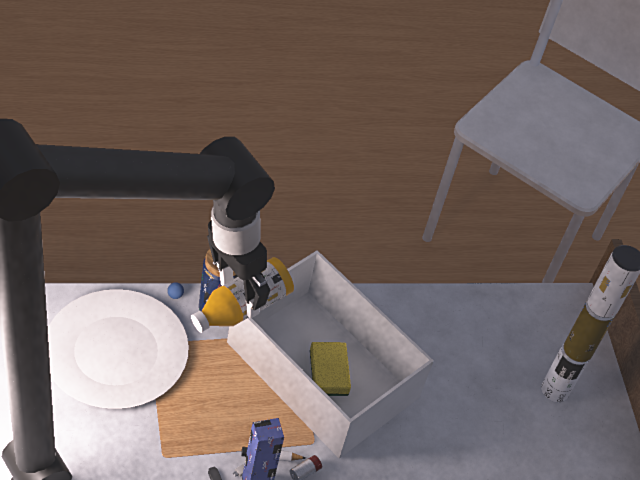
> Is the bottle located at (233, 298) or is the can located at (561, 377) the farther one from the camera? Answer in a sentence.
Given the bottle located at (233, 298) and the can located at (561, 377), the farther one from the lens is the can.
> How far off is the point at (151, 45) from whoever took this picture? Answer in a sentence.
Relative to the camera, the point at (151, 45) sits at a depth of 3.90m.
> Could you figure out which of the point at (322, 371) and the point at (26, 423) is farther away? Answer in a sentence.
Comparing how far the point at (322, 371) and the point at (26, 423) are from the camera, the farther is the point at (322, 371).
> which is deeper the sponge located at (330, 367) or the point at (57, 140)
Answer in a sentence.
When the sponge located at (330, 367) and the point at (57, 140) are compared by camera distance, the farther is the point at (57, 140).
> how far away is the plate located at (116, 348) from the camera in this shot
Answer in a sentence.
The camera sees the plate located at (116, 348) at a depth of 2.11m.
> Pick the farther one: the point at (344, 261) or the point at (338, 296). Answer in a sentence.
Of the point at (344, 261) and the point at (338, 296), the more remote from the camera is the point at (344, 261).
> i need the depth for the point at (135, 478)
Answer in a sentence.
The camera sees the point at (135, 478) at a depth of 1.96m.
